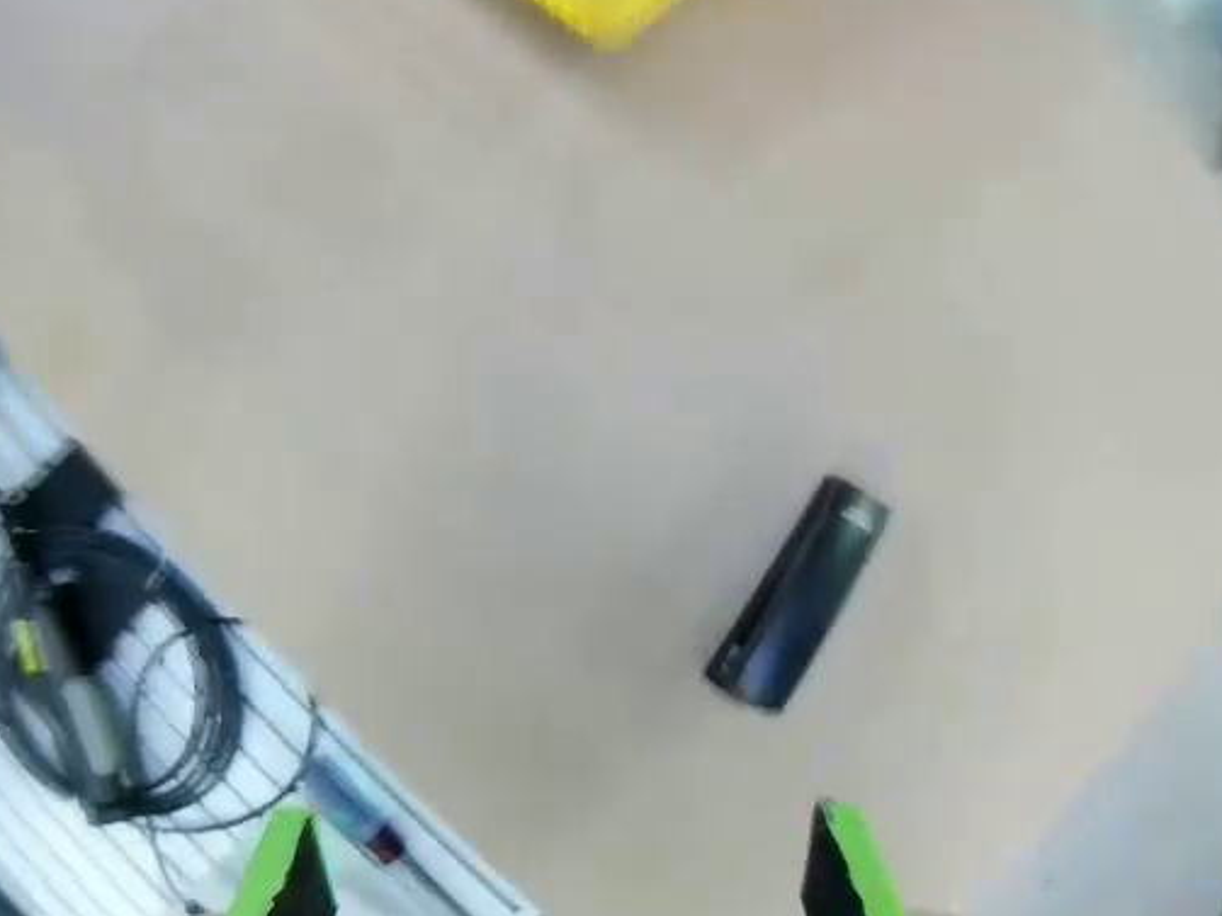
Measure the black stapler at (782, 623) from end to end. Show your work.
Physical size ~ 11.4 cm
Edges: (736, 701), (862, 491)
Size in pixels = sqrt((862 - 736)**2 + (701 - 491)**2) = 245 px
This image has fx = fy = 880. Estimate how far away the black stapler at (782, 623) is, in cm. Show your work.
Distance = focal length * physical size / size in pixels = 880 * 11.4 / 245 = 40.9 cm
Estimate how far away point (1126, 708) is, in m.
0.43
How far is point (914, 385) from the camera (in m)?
0.42
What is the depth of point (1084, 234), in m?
0.41
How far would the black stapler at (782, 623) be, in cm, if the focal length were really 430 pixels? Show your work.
Distance = focal length * physical size / size in pixels = 430 * 11.4 / 245 = 20.0 cm
